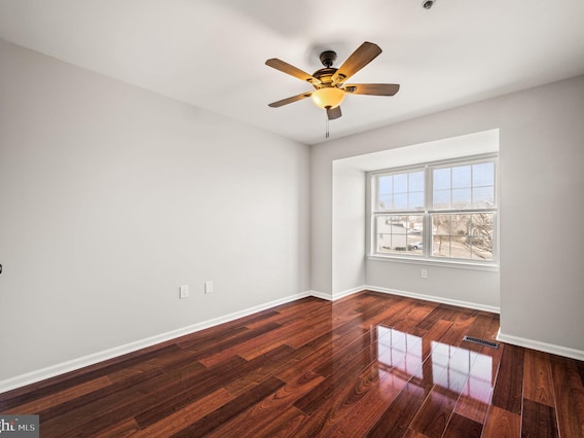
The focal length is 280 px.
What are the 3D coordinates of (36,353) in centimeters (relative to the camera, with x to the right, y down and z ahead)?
(-196, 103, 219)

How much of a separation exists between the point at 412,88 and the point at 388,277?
3.07 meters

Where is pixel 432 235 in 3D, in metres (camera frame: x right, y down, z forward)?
(2.23, 0.27, 4.39)

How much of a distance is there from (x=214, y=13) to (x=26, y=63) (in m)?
1.57

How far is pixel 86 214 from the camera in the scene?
244 centimetres

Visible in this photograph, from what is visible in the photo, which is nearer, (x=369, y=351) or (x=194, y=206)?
(x=369, y=351)

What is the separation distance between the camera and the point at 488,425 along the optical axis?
1.67 metres

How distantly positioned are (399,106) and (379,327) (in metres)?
2.52

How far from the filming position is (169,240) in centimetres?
296

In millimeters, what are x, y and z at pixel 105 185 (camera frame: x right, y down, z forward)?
(-1669, -300, 2546)

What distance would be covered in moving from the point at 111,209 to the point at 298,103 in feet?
7.04

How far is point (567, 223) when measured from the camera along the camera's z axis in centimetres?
249

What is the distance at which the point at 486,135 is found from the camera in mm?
3088

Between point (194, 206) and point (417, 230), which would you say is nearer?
point (194, 206)

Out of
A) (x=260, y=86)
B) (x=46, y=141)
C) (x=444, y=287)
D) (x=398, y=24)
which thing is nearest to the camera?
(x=398, y=24)

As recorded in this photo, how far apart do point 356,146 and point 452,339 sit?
271cm

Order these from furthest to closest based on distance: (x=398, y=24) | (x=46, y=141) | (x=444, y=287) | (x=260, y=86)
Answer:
(x=444, y=287), (x=260, y=86), (x=46, y=141), (x=398, y=24)

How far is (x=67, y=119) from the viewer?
7.71ft

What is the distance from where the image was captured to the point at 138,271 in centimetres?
274

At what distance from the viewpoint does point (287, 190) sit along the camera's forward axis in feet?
14.0

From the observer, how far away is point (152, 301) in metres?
2.83

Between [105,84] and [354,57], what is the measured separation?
2.20 metres

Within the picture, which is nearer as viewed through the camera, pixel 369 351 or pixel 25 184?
pixel 25 184
